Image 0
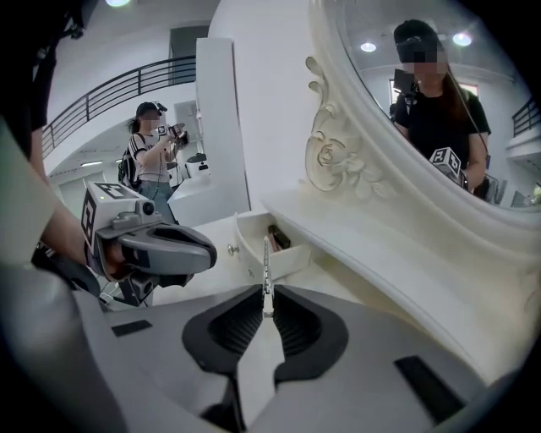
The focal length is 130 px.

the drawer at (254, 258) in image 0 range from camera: 17.4 centimetres.
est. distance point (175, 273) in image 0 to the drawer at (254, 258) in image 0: 9.9 centimetres.
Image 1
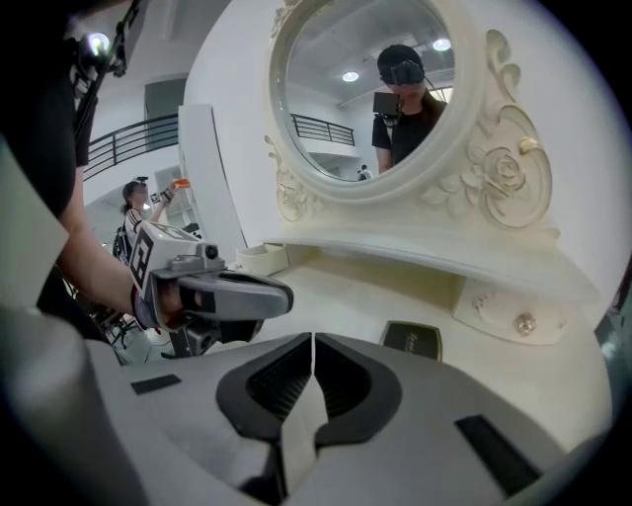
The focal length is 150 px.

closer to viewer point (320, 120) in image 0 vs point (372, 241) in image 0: Point (372, 241) in image 0.
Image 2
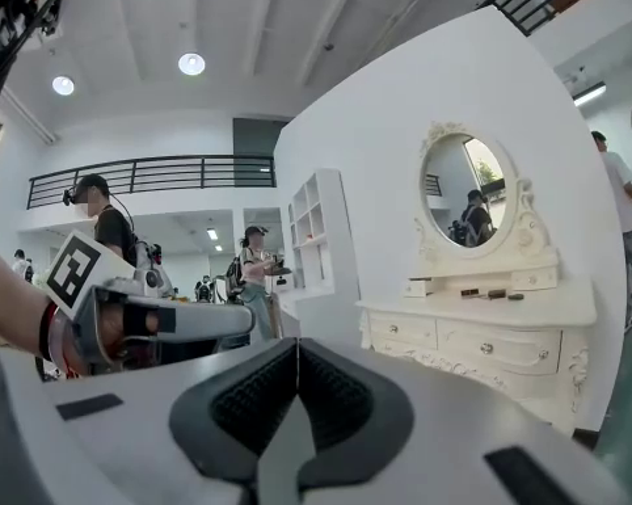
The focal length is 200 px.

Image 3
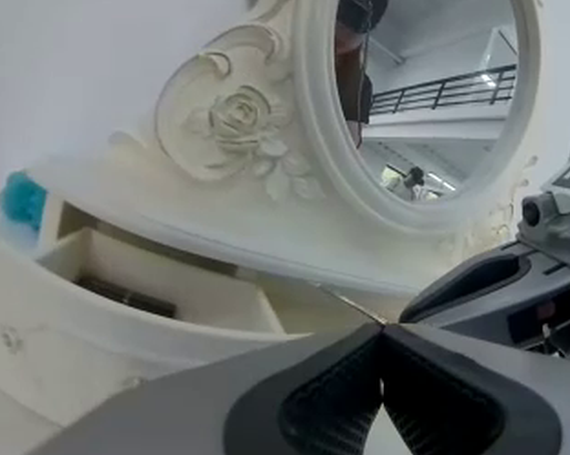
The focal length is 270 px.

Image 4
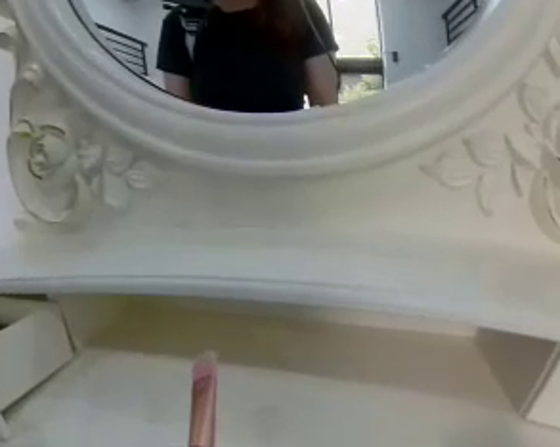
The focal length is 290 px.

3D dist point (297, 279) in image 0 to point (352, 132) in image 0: 27.5 centimetres.
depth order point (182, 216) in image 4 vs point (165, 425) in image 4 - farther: Point (182, 216) in image 4.
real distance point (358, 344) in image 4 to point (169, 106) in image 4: 26.2 centimetres.
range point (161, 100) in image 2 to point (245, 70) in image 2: 179.9 centimetres.
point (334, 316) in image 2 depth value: 132.2 centimetres.
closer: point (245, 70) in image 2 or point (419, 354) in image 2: Point (419, 354) in image 2.
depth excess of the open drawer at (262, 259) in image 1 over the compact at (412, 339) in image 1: 22.9 centimetres.
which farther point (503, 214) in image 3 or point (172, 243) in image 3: Point (503, 214) in image 3.
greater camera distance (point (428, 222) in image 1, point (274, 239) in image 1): Point (274, 239) in image 1.
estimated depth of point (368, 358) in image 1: 6.5 centimetres.
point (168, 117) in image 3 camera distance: 27.6 centimetres.
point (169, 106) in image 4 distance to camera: 23.7 centimetres.
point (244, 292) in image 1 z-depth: 11.1 centimetres.
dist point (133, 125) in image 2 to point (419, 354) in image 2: 524.0 centimetres.
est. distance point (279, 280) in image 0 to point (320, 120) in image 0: 32.6 centimetres.
